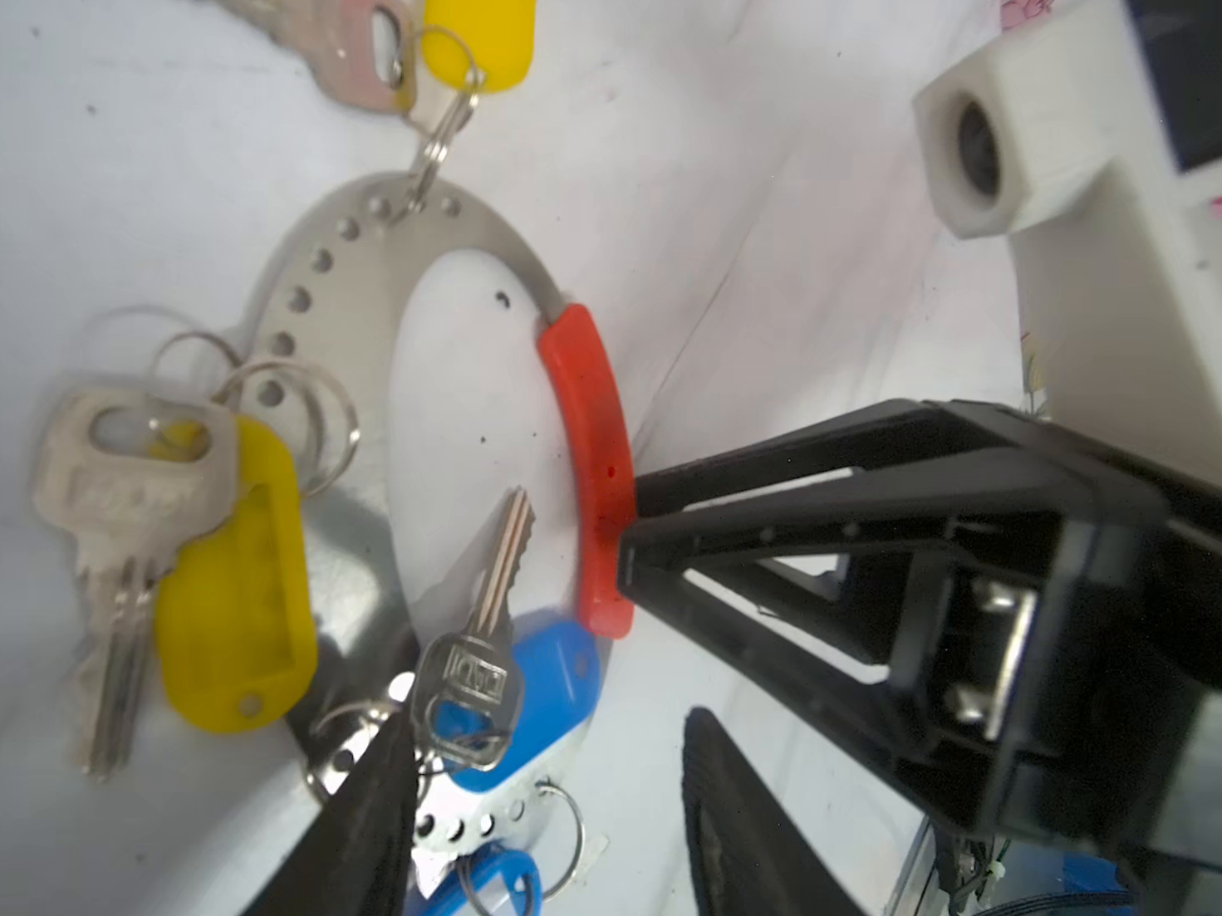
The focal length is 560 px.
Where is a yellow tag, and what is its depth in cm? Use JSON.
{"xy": [480, 10], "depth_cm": 12.2}
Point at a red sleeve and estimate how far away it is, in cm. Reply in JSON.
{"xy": [588, 458], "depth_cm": 14.1}
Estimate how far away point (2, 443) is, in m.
0.075
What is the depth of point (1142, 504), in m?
0.088
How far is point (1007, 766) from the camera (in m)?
0.097
